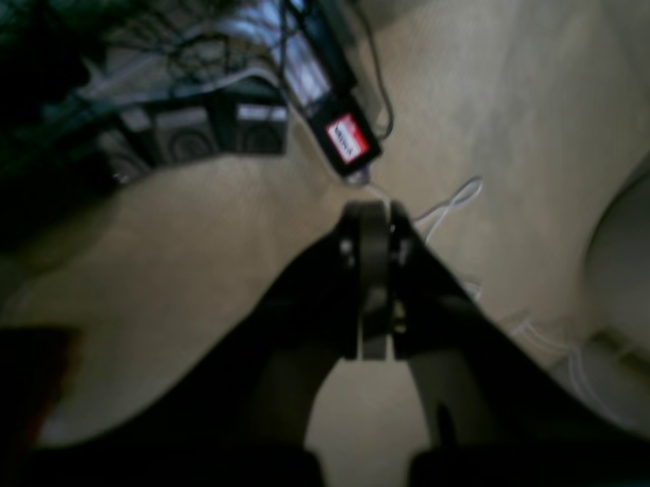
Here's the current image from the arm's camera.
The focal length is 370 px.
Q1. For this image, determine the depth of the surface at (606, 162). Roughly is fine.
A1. 323 mm

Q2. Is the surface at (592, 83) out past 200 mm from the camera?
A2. yes

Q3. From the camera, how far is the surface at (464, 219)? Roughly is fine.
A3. 320 mm

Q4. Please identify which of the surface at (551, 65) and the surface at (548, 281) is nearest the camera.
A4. the surface at (551, 65)

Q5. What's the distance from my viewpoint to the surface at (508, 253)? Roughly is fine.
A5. 341 mm

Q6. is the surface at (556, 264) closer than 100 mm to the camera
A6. no

